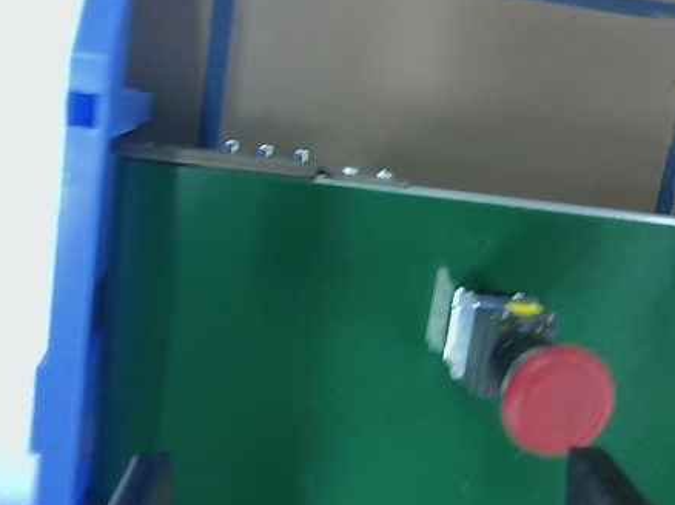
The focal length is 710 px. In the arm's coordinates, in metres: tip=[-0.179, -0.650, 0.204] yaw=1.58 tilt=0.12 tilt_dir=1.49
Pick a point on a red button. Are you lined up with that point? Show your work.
Red button: at (557, 404)
Spot straight below the gripper: (301, 317)
Gap right in the picture ≈ 0.085 m
Gap up in the picture ≈ -0.022 m
Picture right, in the arm's axes = (cos(yaw), sin(yaw)) = (cos(1.58), sin(1.58)) = (-0.009, 1.000)
Picture up, in the arm's axes = (-sin(yaw), cos(yaw)) = (-1.000, -0.009)
Move = gap right × picture right + gap up × picture up = 0.085 × (-0.009, 1.000) + (-0.022) × (-1.000, -0.009) = (0.021, 0.085) m
New position = tip + move = (-0.179, -0.650) + (0.021, 0.085) = (-0.158, -0.565) m
Distance to move = √(0.021² + 0.085²) = 0.088 m
Lined up (within 0.02 m)? 0.088 ≥ 0.02, so no
